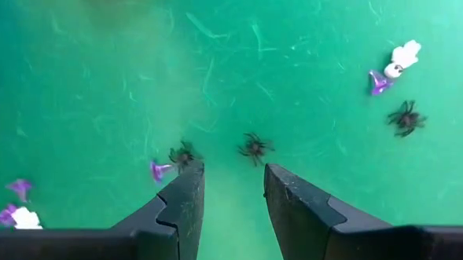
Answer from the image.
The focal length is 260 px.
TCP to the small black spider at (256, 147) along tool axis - 131 mm
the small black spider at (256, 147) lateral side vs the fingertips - Right
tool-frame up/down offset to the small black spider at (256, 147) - Down: 42 mm
